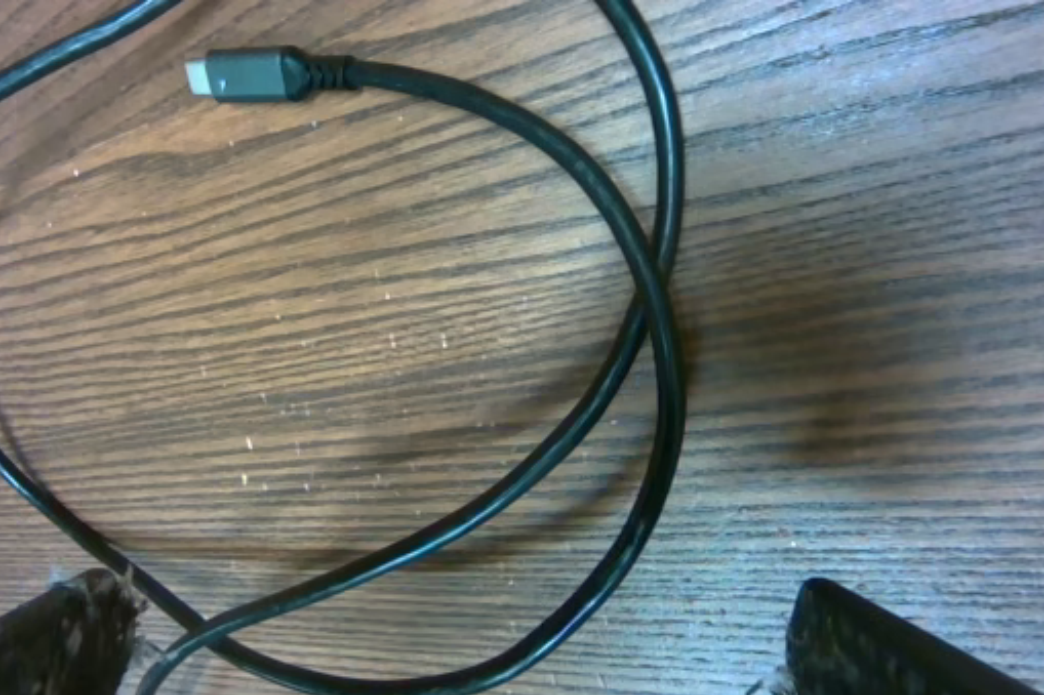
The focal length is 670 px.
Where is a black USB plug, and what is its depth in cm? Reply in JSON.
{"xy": [241, 74], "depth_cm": 14.4}
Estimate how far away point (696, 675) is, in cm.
13.9
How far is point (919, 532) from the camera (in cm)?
11.7
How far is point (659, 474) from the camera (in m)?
0.123
